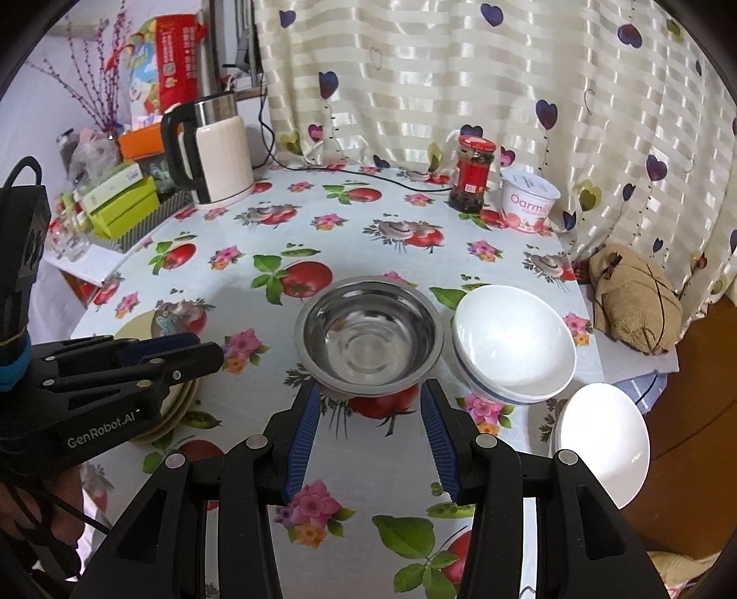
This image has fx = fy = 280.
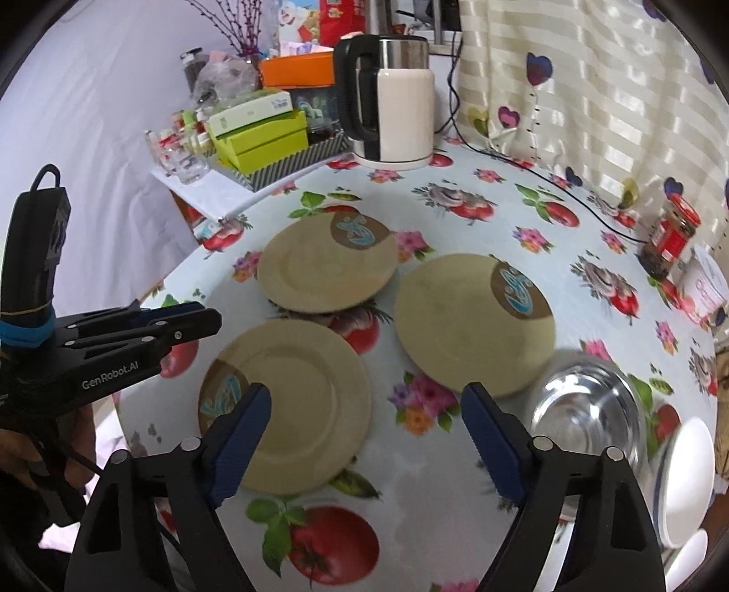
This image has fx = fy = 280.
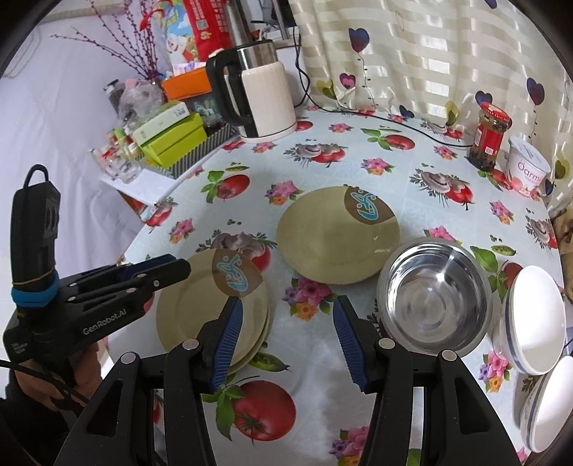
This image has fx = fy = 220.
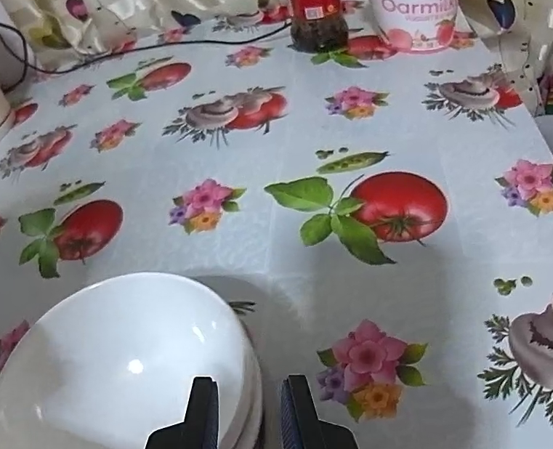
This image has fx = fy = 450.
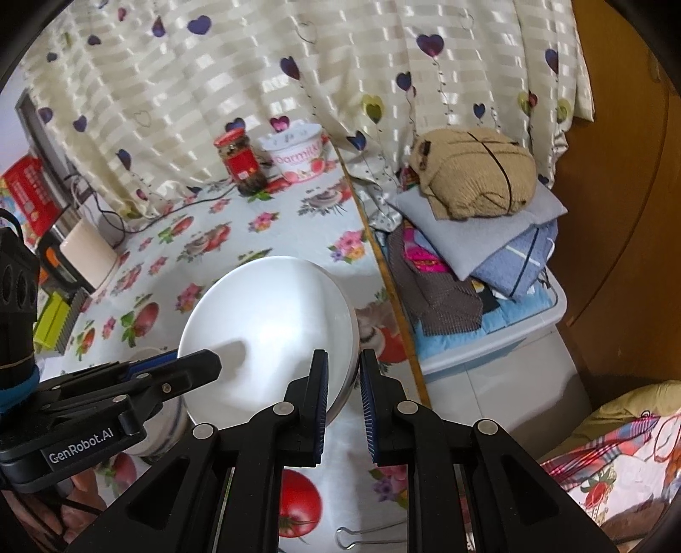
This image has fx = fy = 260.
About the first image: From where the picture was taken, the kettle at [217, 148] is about 0.409 meters away.
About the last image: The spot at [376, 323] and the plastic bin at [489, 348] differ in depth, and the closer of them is the spot at [376, 323].
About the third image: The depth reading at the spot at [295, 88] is 0.514 meters.
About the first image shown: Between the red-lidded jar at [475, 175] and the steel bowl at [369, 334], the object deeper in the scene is the red-lidded jar.
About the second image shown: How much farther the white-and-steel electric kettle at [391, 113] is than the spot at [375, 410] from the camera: 0.141 meters.
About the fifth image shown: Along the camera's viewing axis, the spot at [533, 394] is 0.680 meters out.
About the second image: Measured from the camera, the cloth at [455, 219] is 0.333 meters away.
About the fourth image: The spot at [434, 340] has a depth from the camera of 0.227 meters.
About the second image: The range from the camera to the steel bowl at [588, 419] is 0.173 meters.
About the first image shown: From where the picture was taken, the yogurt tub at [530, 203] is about 0.386 meters away.
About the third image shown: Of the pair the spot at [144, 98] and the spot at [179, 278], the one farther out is the spot at [144, 98].
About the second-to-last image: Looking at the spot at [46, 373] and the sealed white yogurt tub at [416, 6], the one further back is the sealed white yogurt tub at [416, 6].
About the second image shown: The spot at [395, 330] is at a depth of 0.246 meters.
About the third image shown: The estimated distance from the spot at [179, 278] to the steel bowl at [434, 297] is 0.256 meters.
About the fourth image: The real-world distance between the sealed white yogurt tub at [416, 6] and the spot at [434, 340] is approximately 0.334 meters.
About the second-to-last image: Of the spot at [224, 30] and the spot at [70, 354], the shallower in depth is the spot at [70, 354].
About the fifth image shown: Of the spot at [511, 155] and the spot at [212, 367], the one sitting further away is the spot at [511, 155].
